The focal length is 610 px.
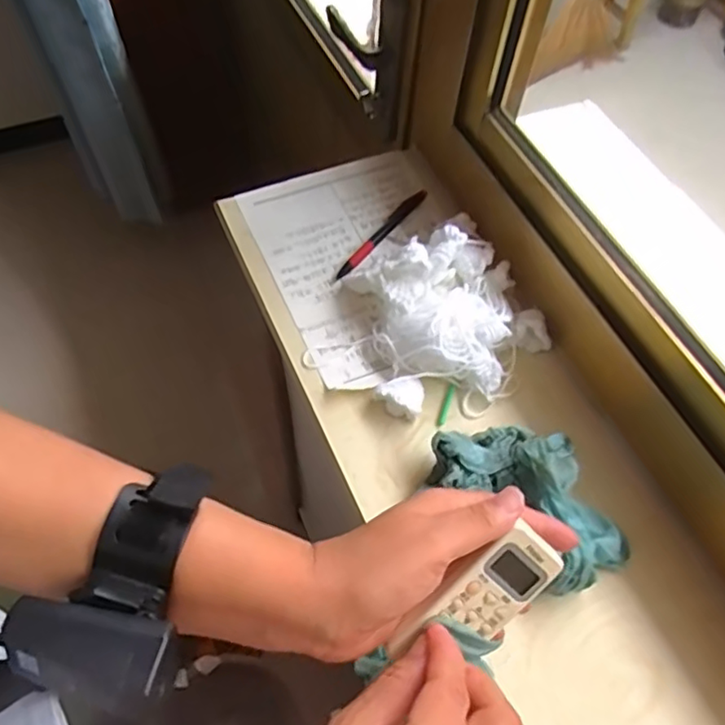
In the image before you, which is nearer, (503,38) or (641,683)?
(641,683)

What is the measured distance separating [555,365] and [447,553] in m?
0.31

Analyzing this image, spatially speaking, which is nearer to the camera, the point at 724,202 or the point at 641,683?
the point at 641,683

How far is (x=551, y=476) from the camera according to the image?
0.43 meters

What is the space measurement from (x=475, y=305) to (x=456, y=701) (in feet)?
1.06

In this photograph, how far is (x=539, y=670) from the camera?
41.7cm

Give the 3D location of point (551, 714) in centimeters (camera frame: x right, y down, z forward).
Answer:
(12.4, 23.2, 40.5)

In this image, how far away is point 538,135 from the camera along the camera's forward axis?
2.325ft

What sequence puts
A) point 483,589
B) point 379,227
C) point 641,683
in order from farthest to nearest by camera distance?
point 379,227, point 641,683, point 483,589

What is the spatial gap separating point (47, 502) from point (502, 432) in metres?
0.33

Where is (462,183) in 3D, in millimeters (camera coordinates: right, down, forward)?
(112, -200, 686)

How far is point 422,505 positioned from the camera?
302mm

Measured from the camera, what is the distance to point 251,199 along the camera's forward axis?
0.62m

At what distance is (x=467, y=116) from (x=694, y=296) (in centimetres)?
36.4

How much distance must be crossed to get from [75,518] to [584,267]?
0.50m

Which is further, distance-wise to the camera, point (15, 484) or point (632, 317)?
point (632, 317)

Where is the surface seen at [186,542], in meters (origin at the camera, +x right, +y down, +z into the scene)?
(-0.079, 0.080, 0.274)

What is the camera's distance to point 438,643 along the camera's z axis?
0.930 ft

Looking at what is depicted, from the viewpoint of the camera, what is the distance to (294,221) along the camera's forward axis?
607 millimetres

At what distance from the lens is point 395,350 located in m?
0.51

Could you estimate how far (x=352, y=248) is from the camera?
597 mm

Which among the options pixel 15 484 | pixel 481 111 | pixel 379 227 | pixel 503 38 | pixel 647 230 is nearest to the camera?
pixel 15 484

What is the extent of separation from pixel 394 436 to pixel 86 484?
26.4 centimetres
